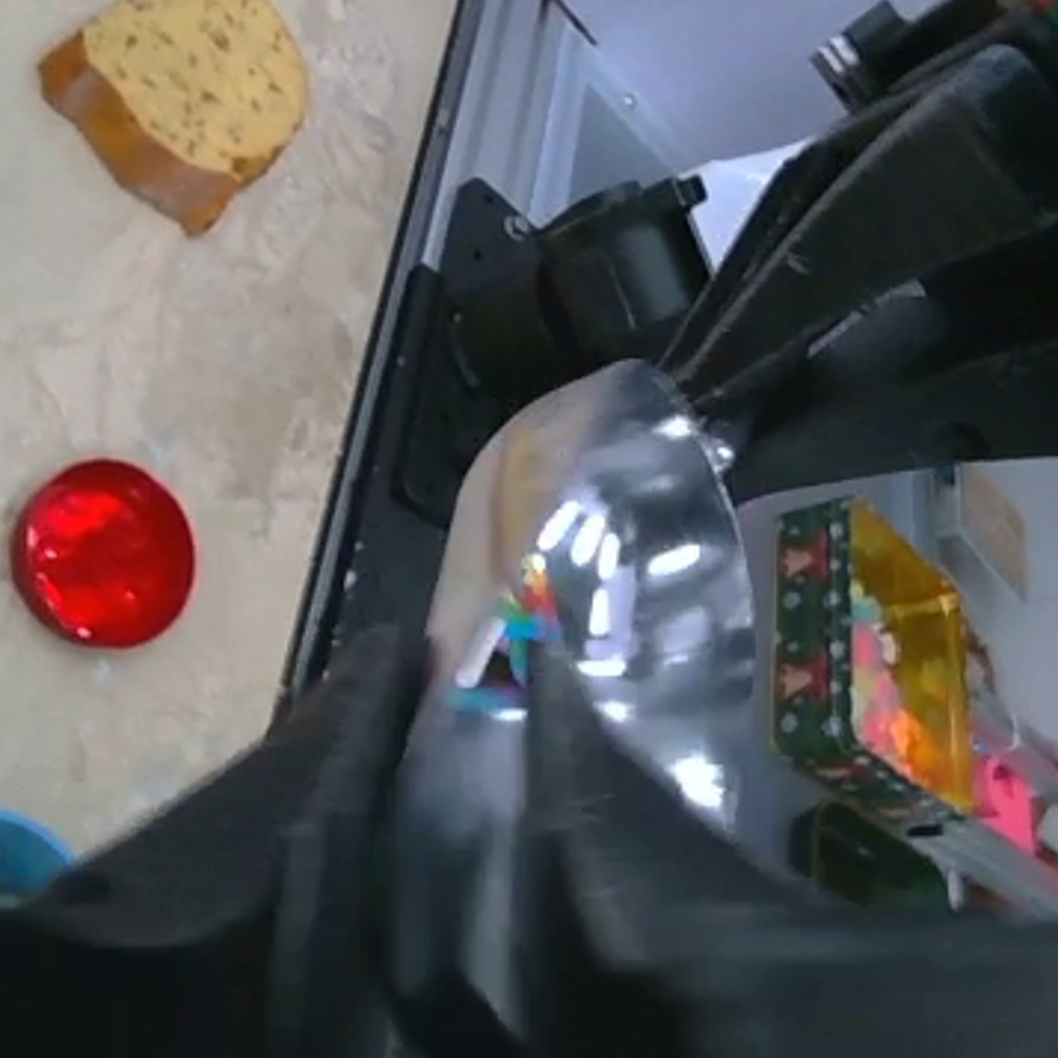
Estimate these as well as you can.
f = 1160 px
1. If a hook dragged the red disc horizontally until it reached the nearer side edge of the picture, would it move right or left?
left
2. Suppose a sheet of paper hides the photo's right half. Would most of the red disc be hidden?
no
